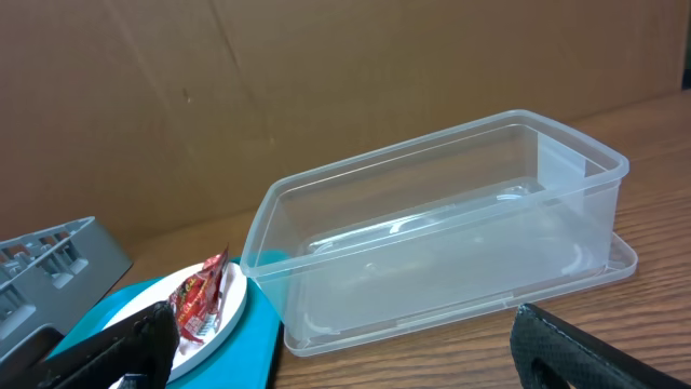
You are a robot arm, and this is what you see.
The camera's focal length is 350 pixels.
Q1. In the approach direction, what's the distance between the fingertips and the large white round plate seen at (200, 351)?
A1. I'd say 16.9 centimeters.

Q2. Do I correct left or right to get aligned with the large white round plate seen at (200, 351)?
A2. My answer: left.

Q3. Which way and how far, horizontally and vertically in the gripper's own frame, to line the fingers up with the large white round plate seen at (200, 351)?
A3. Move the gripper 13.8 centimeters left and 20.7 centimeters down.

